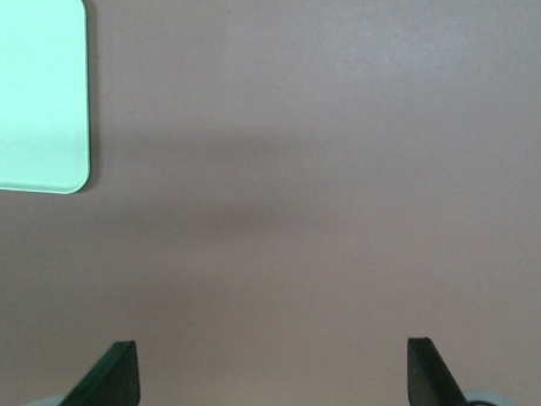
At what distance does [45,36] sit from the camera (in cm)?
58.4

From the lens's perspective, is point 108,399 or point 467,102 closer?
point 108,399

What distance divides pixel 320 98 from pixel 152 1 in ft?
0.787

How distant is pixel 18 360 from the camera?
2.355ft

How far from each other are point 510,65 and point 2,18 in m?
0.640

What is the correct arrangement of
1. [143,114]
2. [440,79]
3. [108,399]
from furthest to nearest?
[143,114]
[440,79]
[108,399]

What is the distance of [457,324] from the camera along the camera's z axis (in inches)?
25.25

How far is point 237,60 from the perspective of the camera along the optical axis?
1.880 feet

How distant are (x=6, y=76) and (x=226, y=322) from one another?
0.440 m

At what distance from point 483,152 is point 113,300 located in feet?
1.806

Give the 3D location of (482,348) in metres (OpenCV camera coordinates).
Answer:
(0.306, 0.210, 0.647)

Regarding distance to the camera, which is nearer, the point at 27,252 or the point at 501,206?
the point at 501,206

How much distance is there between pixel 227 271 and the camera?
0.650m

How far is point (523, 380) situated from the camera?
0.655 m

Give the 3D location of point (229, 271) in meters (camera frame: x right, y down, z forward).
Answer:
(-0.056, 0.095, 0.650)

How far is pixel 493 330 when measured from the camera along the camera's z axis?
0.639 meters

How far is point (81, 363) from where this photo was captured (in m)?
0.710

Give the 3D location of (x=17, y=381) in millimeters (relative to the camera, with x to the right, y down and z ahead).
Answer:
(-379, 268, 728)

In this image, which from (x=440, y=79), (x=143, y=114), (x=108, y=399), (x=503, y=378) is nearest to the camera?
(x=108, y=399)

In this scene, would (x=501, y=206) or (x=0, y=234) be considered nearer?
(x=501, y=206)

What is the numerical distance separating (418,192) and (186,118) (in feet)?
1.048

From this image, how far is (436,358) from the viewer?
0.427ft

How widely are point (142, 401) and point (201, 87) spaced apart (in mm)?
479
